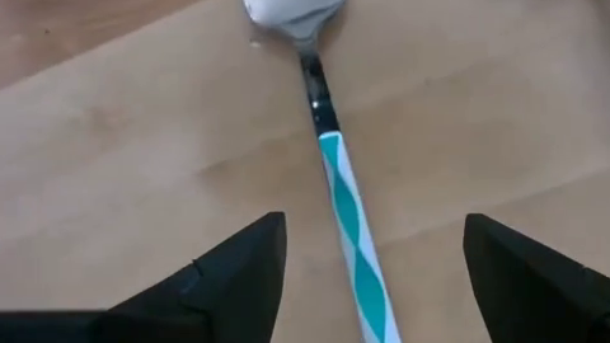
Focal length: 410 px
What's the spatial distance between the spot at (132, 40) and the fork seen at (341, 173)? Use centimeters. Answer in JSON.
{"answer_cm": 7.4}

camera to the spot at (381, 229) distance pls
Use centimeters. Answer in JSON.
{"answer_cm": 13.5}

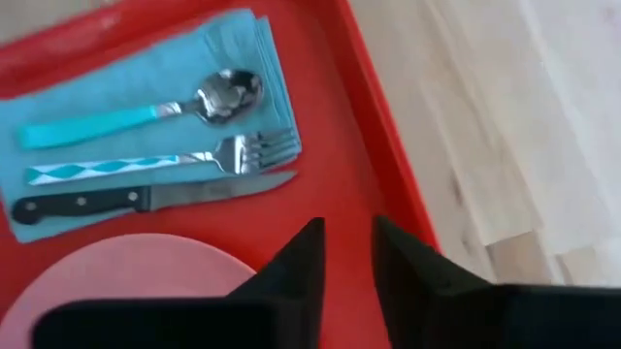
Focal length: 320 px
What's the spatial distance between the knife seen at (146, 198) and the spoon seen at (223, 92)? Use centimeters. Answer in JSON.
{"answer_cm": 9.8}

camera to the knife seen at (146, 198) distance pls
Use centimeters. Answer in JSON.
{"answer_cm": 23.2}

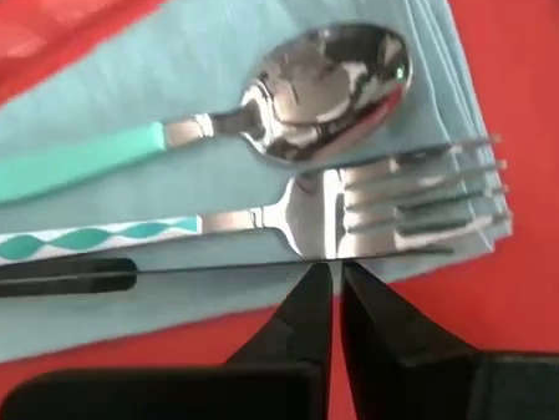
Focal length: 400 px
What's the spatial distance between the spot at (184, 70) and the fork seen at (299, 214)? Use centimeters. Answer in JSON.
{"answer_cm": 7.1}

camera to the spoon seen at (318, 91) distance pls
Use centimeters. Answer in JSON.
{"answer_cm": 12.5}

